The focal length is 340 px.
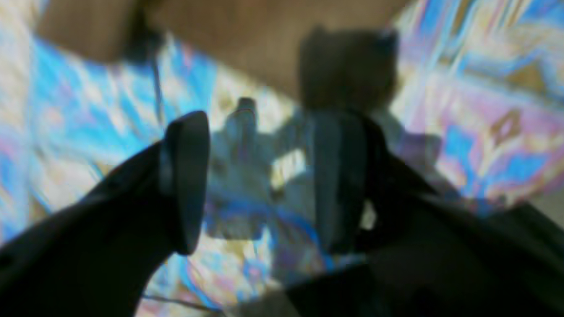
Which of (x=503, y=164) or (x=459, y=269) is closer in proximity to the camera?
(x=459, y=269)

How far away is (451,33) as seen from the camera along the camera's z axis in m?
0.14

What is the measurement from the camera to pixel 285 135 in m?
0.17

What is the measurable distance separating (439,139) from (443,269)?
10.7 centimetres

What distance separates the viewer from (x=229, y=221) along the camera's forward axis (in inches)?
7.36

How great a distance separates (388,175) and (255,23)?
94 mm

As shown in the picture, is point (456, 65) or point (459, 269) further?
point (456, 65)

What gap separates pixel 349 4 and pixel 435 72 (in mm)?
49

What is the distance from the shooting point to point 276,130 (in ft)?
0.54

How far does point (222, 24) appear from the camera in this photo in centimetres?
14.4

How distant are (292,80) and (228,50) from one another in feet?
0.10

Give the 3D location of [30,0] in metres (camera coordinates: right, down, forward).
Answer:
(-0.115, -0.072, 0.148)

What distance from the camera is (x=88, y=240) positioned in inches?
2.56

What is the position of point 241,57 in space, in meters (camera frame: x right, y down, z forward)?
(-0.018, -0.045, 0.150)

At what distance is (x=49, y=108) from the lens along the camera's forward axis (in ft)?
0.55

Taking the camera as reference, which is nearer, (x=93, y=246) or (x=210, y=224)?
(x=93, y=246)

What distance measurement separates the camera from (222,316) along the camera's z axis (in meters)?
0.21

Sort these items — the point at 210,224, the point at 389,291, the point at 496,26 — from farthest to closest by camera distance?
the point at 210,224 > the point at 496,26 > the point at 389,291

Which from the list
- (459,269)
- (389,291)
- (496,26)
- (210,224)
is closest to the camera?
(459,269)

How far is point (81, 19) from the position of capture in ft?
0.47

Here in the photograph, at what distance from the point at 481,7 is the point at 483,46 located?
16 mm

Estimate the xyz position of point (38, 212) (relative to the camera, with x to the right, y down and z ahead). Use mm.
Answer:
(-141, 31, 190)
